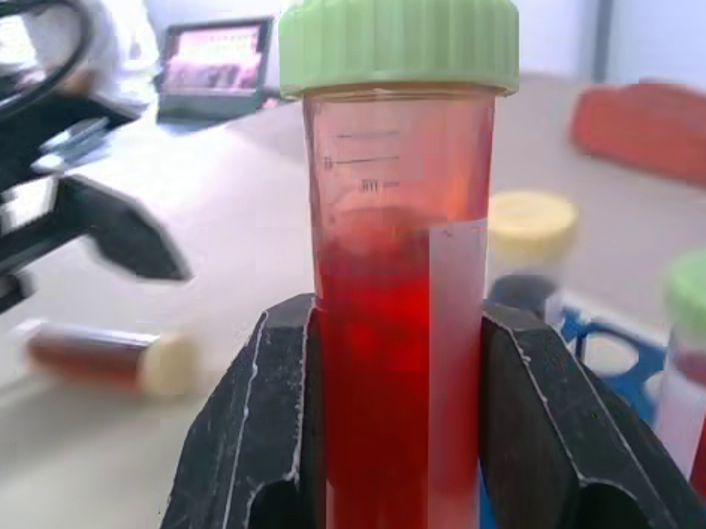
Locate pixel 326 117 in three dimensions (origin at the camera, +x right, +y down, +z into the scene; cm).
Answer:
(-0.3, -1.9, 7.7)

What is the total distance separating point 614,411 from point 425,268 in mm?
28

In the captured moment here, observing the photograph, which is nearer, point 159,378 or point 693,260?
point 693,260

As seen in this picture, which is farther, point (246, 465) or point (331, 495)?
point (331, 495)

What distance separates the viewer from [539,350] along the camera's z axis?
0.077m

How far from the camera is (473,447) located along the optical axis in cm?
8.8

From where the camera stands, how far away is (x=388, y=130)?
0.075m

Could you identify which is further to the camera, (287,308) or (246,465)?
(287,308)

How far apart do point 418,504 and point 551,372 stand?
0.030 meters

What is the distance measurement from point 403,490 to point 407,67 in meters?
0.059

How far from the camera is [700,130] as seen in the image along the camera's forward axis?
46.4cm

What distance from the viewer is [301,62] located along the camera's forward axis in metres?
0.075

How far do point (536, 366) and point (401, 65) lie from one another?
4.1 centimetres

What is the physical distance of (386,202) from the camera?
3.03 inches

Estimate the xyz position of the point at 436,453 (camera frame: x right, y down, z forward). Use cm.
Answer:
(1.2, 2.7, 8.5)

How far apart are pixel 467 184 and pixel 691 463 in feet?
0.539

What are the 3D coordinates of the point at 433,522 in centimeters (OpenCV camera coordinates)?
(1.2, 3.8, 8.8)

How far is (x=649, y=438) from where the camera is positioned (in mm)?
63

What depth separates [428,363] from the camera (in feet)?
0.265

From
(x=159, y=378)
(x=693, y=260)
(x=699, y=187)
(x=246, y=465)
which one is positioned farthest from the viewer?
(x=699, y=187)

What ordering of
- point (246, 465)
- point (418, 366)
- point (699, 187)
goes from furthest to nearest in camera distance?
point (699, 187)
point (418, 366)
point (246, 465)

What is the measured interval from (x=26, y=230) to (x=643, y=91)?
1.689ft

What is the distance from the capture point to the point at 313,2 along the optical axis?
0.239ft
